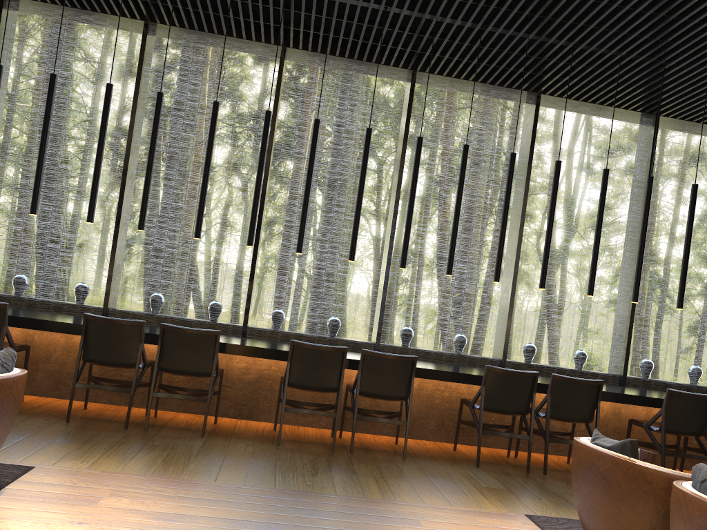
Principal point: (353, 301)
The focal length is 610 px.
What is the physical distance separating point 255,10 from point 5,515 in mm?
5598

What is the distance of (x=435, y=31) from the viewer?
6.46 meters

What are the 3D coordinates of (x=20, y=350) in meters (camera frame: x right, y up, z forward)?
(-2.67, -0.40, 4.90)

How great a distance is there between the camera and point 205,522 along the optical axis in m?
2.96

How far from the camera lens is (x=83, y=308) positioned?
6.62 metres

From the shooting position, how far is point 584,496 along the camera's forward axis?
309cm

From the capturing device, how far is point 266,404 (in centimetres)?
559

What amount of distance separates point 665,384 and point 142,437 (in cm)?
607

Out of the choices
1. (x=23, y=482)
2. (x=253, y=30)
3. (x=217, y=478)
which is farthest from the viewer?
(x=253, y=30)

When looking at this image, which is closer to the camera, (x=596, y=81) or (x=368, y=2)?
(x=368, y=2)

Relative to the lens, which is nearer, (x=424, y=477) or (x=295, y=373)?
(x=424, y=477)

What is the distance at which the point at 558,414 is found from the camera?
203 inches

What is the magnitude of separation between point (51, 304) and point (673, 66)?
22.6 ft

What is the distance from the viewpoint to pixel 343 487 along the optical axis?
12.7ft

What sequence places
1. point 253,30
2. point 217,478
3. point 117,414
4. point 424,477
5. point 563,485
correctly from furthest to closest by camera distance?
1. point 253,30
2. point 117,414
3. point 563,485
4. point 424,477
5. point 217,478

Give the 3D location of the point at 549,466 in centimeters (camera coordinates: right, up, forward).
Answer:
(173, -145, 537)

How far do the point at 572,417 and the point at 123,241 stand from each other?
16.5ft

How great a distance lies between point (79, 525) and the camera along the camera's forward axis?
2.72m

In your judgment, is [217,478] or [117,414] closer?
[217,478]

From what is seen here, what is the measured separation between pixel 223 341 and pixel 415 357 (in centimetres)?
167

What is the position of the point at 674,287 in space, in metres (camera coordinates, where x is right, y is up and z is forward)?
(3.89, 0.17, 7.41)

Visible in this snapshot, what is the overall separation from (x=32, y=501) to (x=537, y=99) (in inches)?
257

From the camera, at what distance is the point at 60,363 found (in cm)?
539
